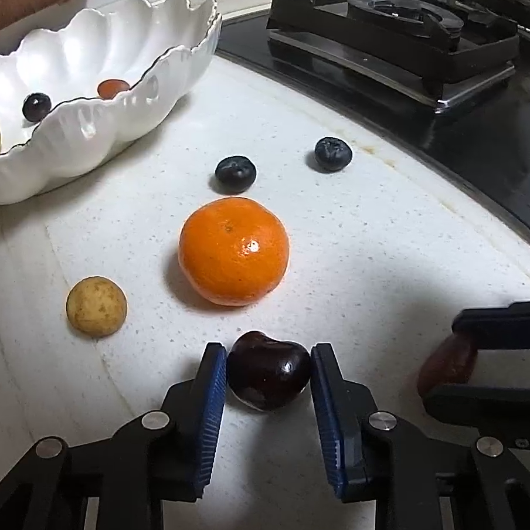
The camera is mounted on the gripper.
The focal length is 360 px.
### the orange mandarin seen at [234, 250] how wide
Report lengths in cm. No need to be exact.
4 cm

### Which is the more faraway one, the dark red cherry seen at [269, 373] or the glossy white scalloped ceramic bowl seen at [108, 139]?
the glossy white scalloped ceramic bowl

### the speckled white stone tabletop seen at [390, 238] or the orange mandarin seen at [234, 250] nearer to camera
the orange mandarin

